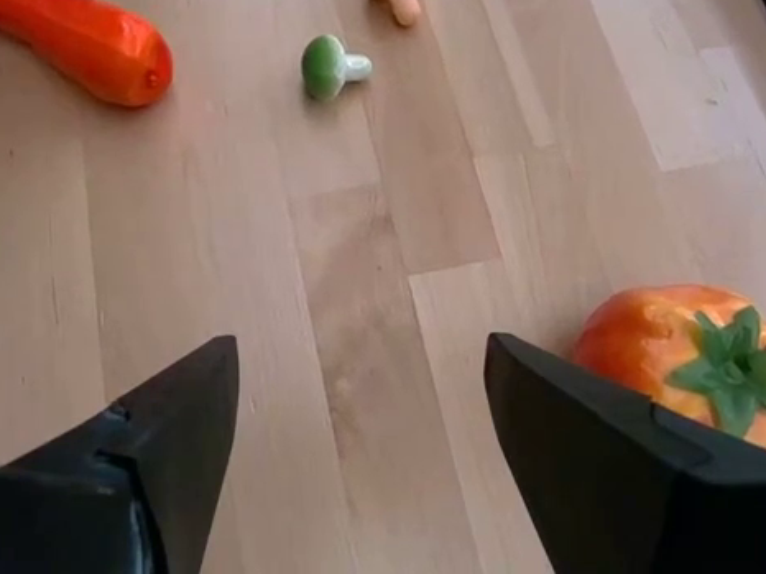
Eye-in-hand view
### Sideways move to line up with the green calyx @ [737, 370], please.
5.4 inches to the right

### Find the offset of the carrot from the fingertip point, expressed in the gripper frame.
4.3 inches to the left, 2.9 inches up, 6.8 inches forward

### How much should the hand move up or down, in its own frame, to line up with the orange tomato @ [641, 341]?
1.3 inches down

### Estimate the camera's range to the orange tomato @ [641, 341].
around 7.5 inches

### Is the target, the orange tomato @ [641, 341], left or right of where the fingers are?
right

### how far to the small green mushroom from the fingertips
around 7.5 inches

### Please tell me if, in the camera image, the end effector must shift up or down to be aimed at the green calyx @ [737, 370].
down

